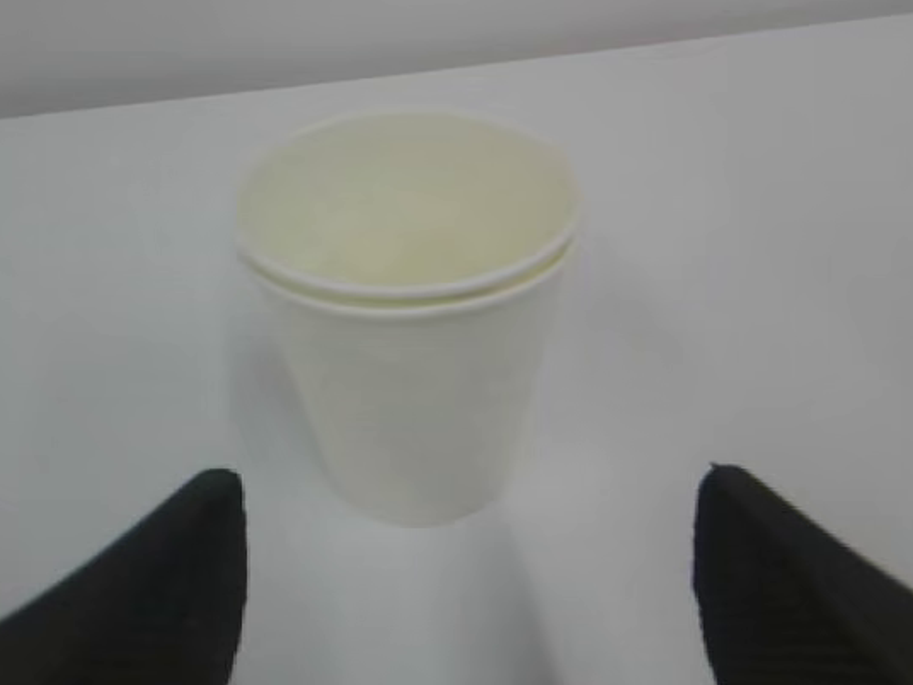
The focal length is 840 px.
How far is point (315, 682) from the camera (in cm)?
18.5
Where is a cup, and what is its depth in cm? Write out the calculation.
Pixel: (404, 239)
Edges: (335, 490), (433, 112)
Apparent span = √((433 − 335)² + (490 − 112)²) = 390 px
Actual span ≈ 9.9 cm
Distance = focal length × actual span / apparent span = 840 × 9.9 / 390 = 21.3 cm
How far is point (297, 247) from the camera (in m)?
0.181
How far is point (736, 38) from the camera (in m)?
0.439
